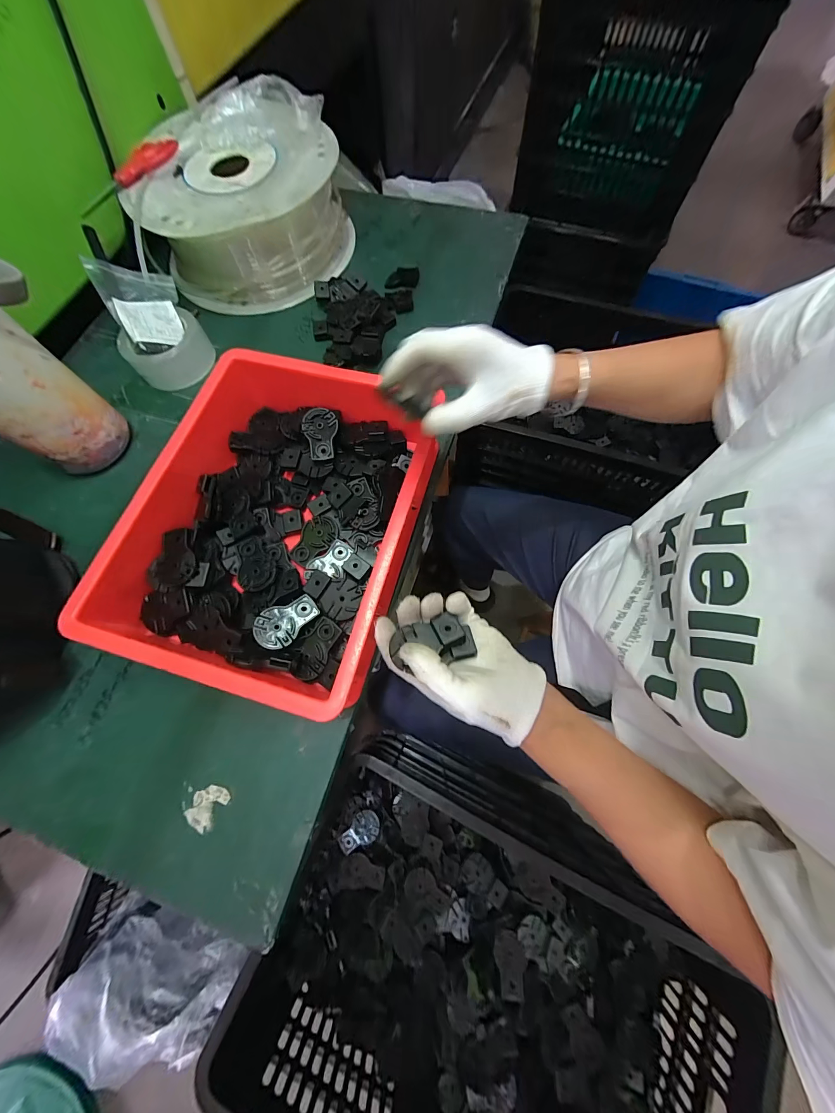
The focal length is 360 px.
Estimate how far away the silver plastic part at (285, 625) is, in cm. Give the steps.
Edge pixels: (307, 594), (259, 645)
True span ≈ 7.0 cm
Span in pixels = √((307 − 259)² + (645 − 594)²) = 70 px
Distance from the camera = focal length × true span ÷ span in pixels = 360 × 7.0 ÷ 70 = 36.0 cm
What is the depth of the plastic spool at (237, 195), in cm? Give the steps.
Edge pixels: (126, 212), (322, 97)
True span ≈ 35.5 cm
Span in pixels = √((322 − 126)² + (212 − 97)²) = 227 px
Distance from the camera = focal length × true span ÷ span in pixels = 360 × 35.5 ÷ 227 = 56.3 cm
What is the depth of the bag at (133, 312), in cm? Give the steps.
Edge pixels: (95, 259), (153, 354)
True span ≈ 15.4 cm
Span in pixels = √((153 − 95)² + (354 − 259)²) = 111 px
Distance from the camera = focal length × true span ÷ span in pixels = 360 × 15.4 ÷ 111 = 49.9 cm
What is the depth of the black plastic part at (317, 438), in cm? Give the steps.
Edge pixels: (319, 407), (319, 462)
True span ≈ 6.6 cm
Span in pixels = 462 − 407 = 55 px
Distance from the camera = focal length × true span ÷ span in pixels = 360 × 6.6 ÷ 55 = 43.2 cm
